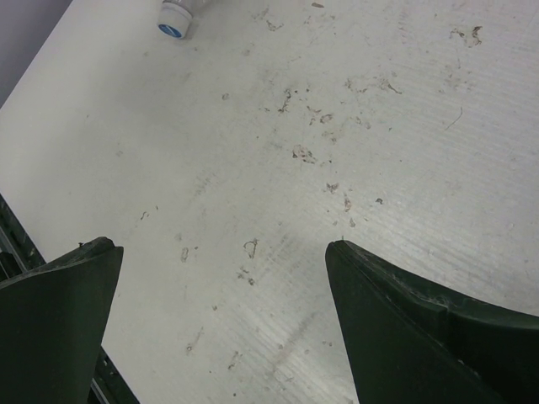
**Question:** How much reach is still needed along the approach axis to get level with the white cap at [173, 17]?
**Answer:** 11.5 in

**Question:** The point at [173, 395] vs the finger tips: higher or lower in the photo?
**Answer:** lower

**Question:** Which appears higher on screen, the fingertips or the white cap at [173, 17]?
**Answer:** the white cap at [173, 17]

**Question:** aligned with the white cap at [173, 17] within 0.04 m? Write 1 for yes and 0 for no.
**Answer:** 0

